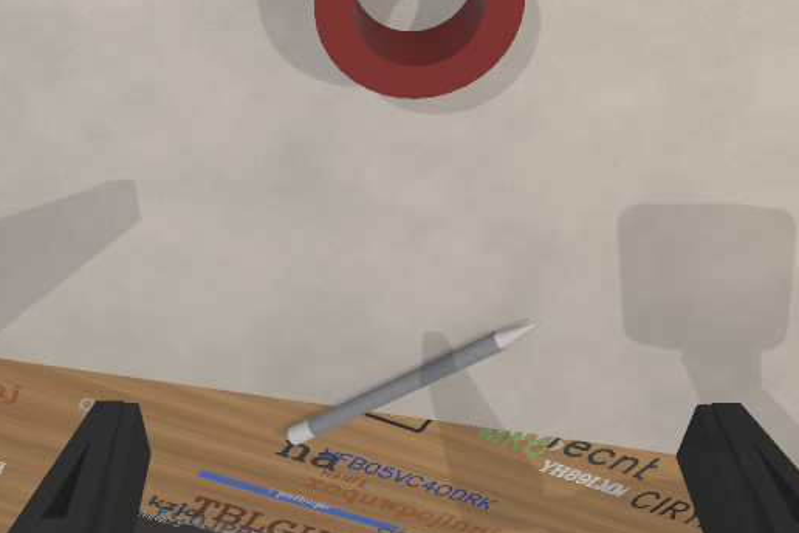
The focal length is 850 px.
what depth is the roll of tape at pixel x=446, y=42 at
(in millimetres) Answer in JSON.
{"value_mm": 222}

fingertips—the pen distance? (in millimetres) Answer in JSON.
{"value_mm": 198}

By how much should the gripper move forward to bring its tips level with the spot at pixel x=744, y=316? (in millimetres) Answer in JSON.
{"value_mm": 137}

How far am I from the spot at pixel x=282, y=163, measured at the fingertips? (in millimetres) Answer in JSON.
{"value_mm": 147}

Sideways adjustment for the roll of tape? (in millimetres) Answer in JSON. Positive means right.
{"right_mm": 17}

Is the spot at pixel x=744, y=316 located on the left relative to the gripper in this image? Answer in JSON.
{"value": false}

